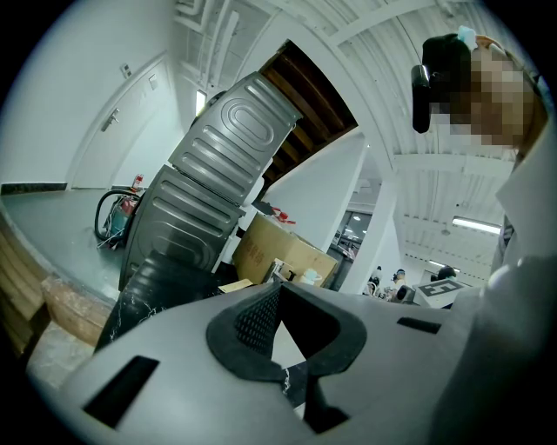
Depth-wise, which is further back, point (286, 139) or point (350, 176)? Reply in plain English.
It would be point (286, 139).
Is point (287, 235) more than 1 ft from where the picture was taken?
Yes
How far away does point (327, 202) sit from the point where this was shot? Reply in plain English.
Roughly 4.7 ft.
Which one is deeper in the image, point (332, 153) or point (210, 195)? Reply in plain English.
The farther one is point (332, 153).
